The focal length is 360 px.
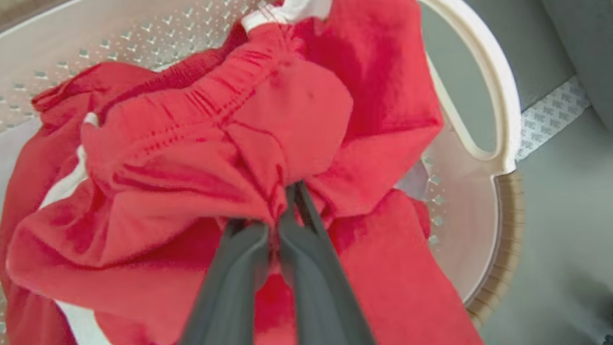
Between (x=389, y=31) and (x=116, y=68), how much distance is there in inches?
6.49

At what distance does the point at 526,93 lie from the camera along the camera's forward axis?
39.2cm

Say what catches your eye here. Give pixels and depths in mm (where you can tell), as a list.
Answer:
- red clothing (237,131)
- basket (18,42): 150 mm

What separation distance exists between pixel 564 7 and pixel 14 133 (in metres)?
0.449

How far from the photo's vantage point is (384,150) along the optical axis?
4.94 inches

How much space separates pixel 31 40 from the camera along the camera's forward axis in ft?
0.508

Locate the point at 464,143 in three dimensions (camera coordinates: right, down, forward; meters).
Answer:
(0.085, -0.016, 0.200)

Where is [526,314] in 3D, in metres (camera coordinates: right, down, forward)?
(0.224, 0.145, 0.390)

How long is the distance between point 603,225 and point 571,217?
1.84 inches

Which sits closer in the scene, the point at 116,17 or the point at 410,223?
the point at 410,223

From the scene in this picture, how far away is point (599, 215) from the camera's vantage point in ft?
1.379

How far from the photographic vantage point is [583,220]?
0.414m

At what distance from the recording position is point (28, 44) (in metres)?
0.155

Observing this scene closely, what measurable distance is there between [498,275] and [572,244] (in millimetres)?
306

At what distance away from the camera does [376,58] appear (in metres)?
0.137

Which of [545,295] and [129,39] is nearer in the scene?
[129,39]

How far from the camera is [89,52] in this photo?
0.620 ft

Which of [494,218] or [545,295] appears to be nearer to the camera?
[494,218]
